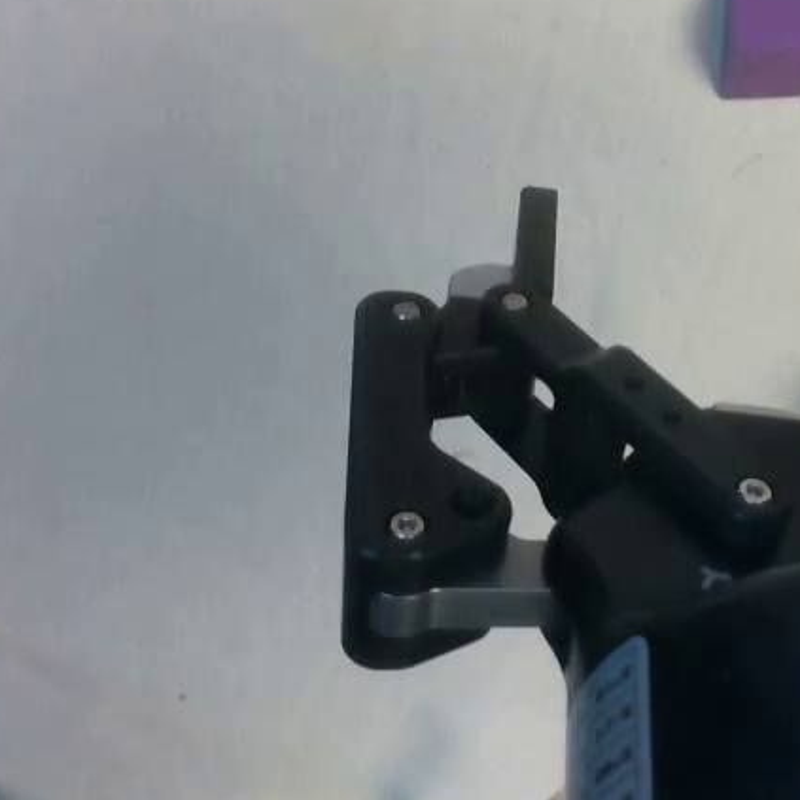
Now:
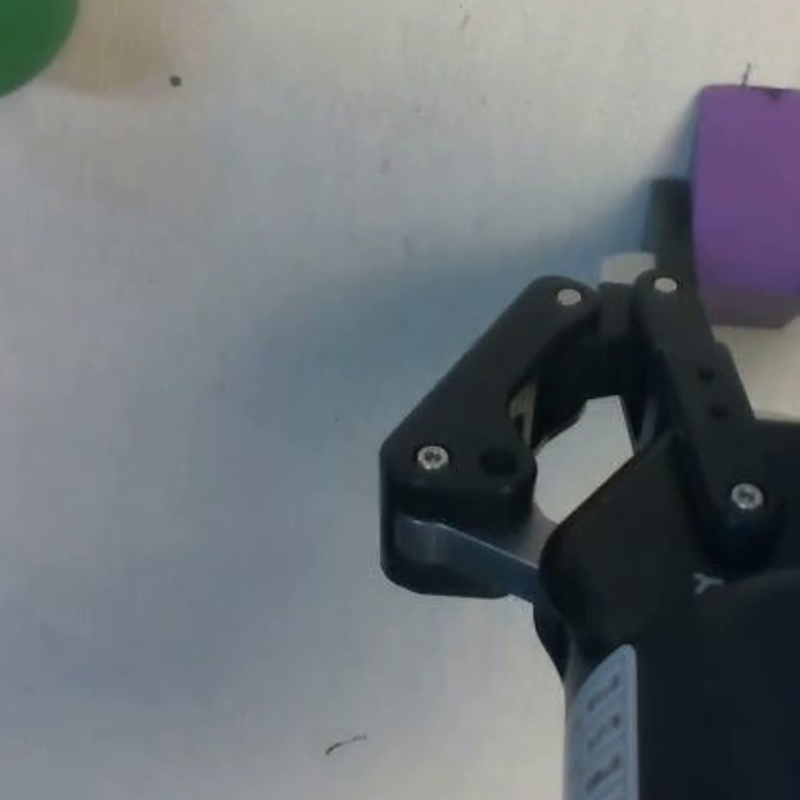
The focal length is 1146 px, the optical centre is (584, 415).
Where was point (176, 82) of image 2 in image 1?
out of view
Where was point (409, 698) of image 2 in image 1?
hidden
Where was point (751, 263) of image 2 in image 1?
[794, 32]
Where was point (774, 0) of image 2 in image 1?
out of view
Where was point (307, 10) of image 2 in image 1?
out of view
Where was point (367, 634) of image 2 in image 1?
hidden
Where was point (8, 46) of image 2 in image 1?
out of view
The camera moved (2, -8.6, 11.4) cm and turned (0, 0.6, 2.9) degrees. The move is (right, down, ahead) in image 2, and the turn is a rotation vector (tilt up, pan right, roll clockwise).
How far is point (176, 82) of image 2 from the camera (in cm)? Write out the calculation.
Same point in image 1: out of view, so can't triangulate
Depth ~ 22.8 cm
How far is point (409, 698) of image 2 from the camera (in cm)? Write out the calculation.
Same point in image 1: hidden, so can't triangulate
Depth ~ 34.9 cm
